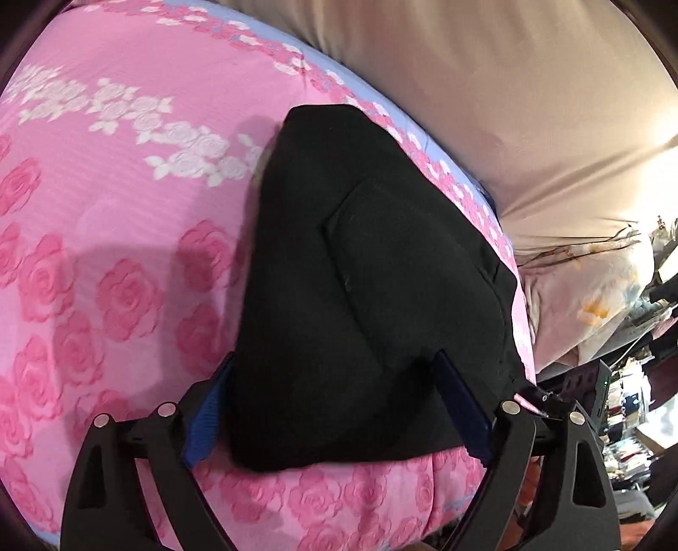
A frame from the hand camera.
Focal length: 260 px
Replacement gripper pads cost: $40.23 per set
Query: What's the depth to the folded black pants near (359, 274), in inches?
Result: 5 inches
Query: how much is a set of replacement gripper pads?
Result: A set of replacement gripper pads costs $40.23.
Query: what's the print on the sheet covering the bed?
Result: It has a floral print of roses, with darker pink and white blooms.
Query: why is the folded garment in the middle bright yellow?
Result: It isn't yellow, the folded garment is black.
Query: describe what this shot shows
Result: A folded black garment lies on a pink rose-patterned sheet between two dark gripper fingers, with a beige fabric surface behind it and clutter off to the right.
